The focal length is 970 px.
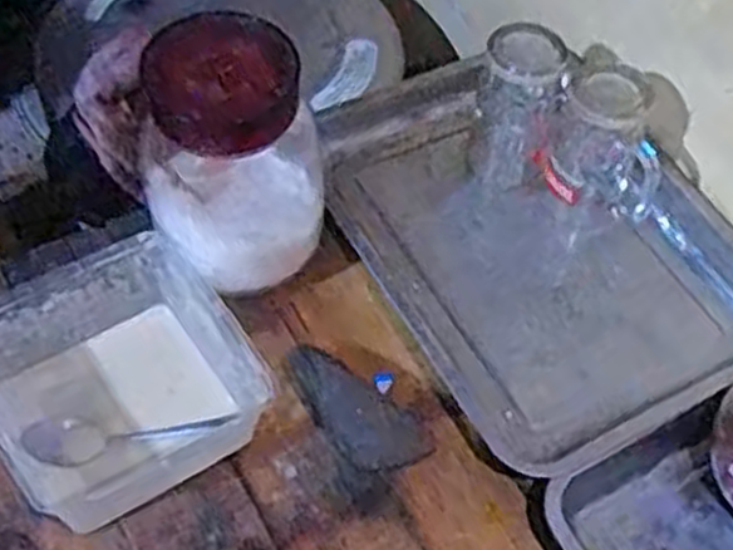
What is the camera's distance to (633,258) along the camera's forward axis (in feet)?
2.70

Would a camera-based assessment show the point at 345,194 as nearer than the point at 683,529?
No

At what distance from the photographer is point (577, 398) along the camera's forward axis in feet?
2.36

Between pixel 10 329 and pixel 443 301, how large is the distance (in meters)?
0.32

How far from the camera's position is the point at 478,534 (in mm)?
662

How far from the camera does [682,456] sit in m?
0.70

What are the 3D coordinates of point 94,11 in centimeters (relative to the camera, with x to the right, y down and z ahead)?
(-29.8, -28.9, 109.7)

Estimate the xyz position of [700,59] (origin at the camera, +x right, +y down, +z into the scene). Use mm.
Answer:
(266, -171, 757)

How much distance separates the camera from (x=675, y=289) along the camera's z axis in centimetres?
79.8

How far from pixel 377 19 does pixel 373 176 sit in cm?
26.4

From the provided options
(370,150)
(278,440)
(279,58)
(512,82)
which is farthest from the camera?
(370,150)

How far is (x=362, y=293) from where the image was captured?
0.78 metres

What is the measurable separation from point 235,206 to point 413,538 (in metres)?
0.28

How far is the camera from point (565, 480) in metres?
0.66

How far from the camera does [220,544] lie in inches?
26.14

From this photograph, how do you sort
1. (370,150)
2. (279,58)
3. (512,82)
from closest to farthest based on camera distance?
(279,58)
(512,82)
(370,150)

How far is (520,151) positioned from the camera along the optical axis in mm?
809

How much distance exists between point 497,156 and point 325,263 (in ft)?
0.58

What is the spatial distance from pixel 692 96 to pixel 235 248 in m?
0.39

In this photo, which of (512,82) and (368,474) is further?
(512,82)

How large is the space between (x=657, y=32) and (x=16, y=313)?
55.1 centimetres

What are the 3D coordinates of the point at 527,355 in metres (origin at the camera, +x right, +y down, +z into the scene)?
(0.125, 0.063, 0.739)
